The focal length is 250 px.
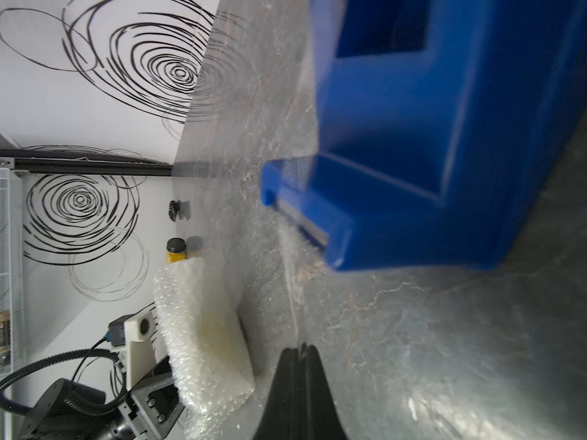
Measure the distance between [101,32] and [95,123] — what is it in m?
0.290

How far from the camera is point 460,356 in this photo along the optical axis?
9.3 cm

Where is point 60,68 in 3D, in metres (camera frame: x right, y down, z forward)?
(-0.418, -0.255, 0.449)

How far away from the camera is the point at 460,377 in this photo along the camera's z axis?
0.309 feet

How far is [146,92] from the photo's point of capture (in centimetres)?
53.3

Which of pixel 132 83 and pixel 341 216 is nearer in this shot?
pixel 341 216

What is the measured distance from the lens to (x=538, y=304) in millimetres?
74

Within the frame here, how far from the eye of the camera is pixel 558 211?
6.9 centimetres

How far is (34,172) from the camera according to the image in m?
0.692

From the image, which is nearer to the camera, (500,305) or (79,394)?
(500,305)

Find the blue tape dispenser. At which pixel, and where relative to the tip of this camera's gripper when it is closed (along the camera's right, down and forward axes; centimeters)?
(430, 153), offset (2.7, -6.4, -4.2)

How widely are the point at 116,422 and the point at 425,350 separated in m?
0.414

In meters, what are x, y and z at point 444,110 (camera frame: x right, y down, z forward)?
(0.030, -0.020, 0.048)

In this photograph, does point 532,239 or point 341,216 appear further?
point 532,239

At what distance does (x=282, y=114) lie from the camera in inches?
7.79

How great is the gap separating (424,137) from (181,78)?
1.865 ft

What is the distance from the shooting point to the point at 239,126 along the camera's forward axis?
0.279 m

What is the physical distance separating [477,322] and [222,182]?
31.6 cm
